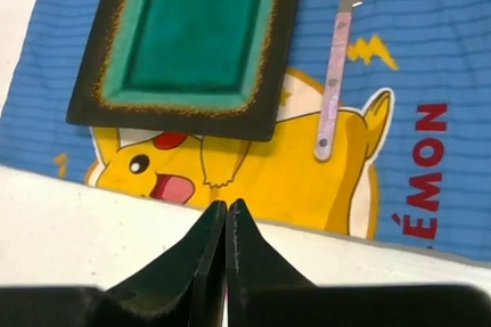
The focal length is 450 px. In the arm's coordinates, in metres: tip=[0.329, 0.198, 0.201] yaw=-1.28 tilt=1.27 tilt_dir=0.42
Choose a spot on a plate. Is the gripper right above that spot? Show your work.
Plate: pixel (197, 18)
Where the gripper would land: (346, 267)
Gap right in the image ≈ -0.104 m
Gap up in the image ≈ 0.216 m
Image right, in the arm's axes = (cos(yaw), sin(yaw)) = (cos(-1.28), sin(-1.28)) = (0.287, -0.958)
Image up, in the arm's axes = (-sin(yaw), cos(yaw)) = (0.958, 0.287)
Move = gap right × image right + gap up × image up = -0.104 × (0.287, -0.958) + 0.216 × (0.958, 0.287) = (0.177, 0.162) m
Target = tip + move = (0.329, 0.198) + (0.177, 0.162) = (0.506, 0.360) m
Distance to move = √(0.177² + 0.162²) = 0.240 m
Lined up (within 0.02 m)? 0.240 ≥ 0.02, so no
